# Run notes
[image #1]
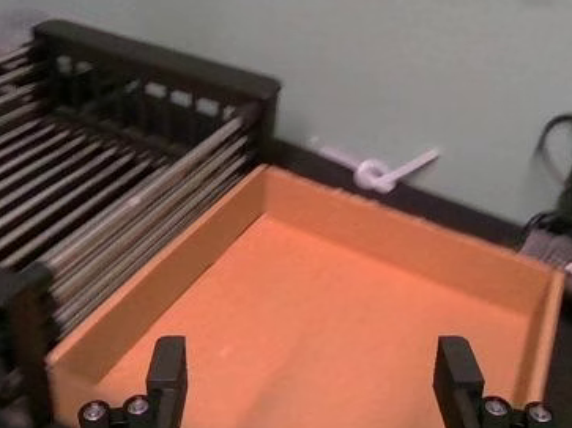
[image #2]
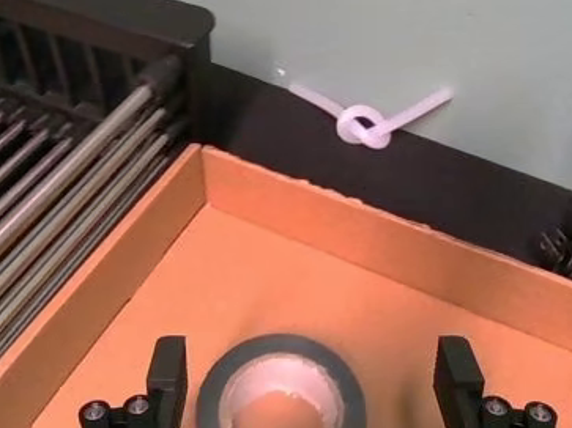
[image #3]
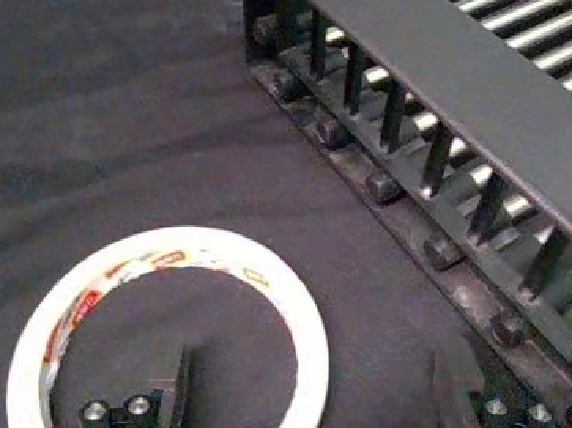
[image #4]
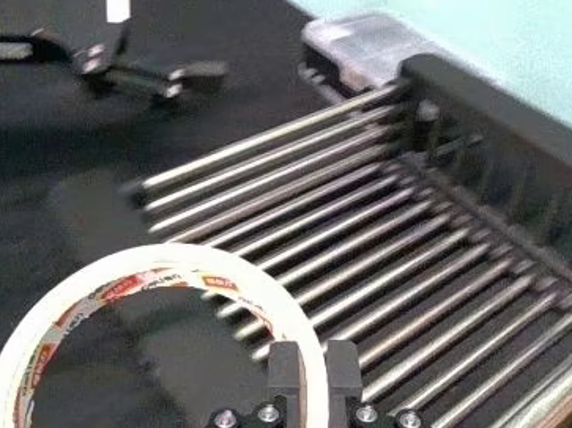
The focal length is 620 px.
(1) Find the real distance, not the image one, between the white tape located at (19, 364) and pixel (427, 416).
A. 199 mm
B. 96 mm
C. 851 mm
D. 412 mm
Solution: A
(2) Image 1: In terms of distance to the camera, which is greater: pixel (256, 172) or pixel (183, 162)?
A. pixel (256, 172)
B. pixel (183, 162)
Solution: A
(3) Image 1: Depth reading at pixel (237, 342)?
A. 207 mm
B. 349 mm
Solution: B
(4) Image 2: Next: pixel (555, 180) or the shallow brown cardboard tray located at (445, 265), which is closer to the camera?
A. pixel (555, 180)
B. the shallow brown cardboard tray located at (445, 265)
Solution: B
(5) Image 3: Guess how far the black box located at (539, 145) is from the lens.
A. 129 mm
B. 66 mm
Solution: A
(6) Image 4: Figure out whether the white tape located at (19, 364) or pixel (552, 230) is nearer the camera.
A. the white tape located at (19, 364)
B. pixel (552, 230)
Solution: A
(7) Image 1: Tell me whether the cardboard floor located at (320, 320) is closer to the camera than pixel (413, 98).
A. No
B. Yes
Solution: B
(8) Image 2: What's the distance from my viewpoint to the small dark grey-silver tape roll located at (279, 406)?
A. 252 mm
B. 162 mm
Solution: A
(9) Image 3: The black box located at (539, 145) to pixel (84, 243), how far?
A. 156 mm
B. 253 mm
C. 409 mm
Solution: A
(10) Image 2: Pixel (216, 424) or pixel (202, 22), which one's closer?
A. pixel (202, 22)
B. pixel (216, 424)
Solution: B
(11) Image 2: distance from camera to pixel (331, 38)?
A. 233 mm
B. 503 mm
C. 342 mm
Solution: C
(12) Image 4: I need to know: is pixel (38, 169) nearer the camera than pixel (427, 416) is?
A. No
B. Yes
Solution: A
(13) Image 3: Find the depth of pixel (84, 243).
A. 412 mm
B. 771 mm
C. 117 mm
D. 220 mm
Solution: D
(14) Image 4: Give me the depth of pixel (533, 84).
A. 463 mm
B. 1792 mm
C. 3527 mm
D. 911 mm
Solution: A
